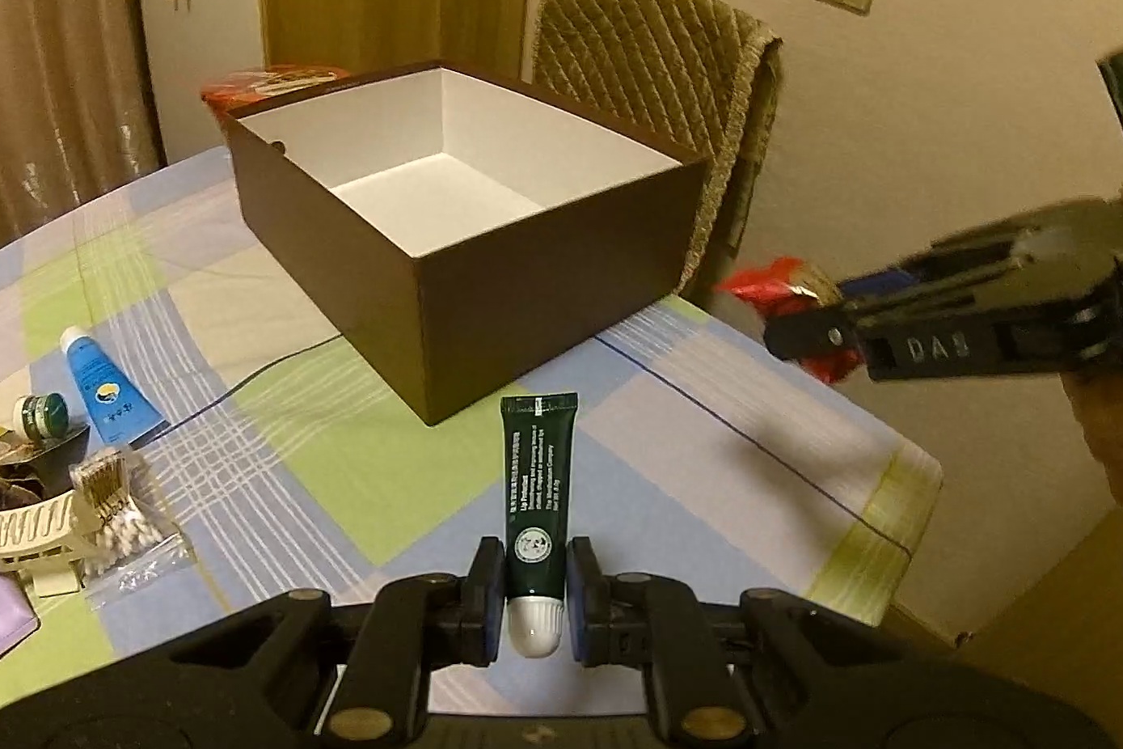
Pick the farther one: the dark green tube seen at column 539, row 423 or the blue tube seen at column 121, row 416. The blue tube
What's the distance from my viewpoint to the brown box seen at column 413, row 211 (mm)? ~531 mm
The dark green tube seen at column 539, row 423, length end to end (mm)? ~62 mm
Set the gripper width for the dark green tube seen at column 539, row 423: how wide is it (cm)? ~1.4 cm
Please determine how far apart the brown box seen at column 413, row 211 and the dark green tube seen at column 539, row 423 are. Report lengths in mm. ~443 mm
